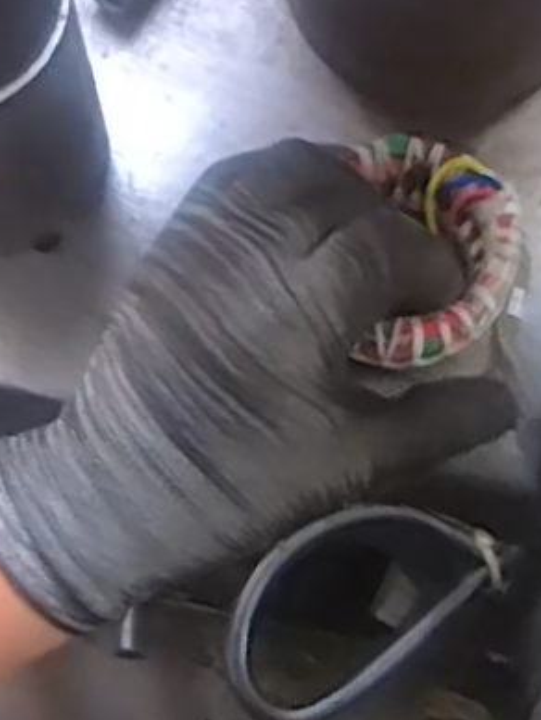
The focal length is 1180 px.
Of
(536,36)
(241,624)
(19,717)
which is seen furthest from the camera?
(19,717)

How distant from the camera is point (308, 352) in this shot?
12.54 inches

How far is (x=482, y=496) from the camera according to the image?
0.429 m

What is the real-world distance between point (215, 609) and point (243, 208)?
0.483 m

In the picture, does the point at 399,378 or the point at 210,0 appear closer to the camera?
the point at 399,378

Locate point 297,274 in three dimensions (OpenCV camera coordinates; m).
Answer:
(0.007, -0.023, 0.321)

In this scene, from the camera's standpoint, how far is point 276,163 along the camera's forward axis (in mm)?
355

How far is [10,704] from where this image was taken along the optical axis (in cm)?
76.5

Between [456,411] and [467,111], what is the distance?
0.167 meters

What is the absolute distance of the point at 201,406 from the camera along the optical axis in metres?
0.326

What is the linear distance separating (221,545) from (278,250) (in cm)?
8.8

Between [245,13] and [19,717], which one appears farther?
[19,717]

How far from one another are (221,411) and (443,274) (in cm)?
8.0

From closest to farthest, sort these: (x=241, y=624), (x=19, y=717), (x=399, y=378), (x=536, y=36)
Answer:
(x=241, y=624)
(x=399, y=378)
(x=536, y=36)
(x=19, y=717)

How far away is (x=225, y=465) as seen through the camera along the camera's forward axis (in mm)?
329

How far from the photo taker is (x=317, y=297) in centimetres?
31.9

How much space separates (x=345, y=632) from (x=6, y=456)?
468 millimetres

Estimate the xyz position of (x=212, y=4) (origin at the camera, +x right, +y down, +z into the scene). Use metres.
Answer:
(-0.024, -0.144, 0.491)

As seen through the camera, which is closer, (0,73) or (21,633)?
(21,633)

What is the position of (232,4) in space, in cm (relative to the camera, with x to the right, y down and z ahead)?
(-1.5, -14.4, 49.0)

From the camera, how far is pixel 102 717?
0.763m

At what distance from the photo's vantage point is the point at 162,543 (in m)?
0.340

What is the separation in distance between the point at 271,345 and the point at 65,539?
8.5cm
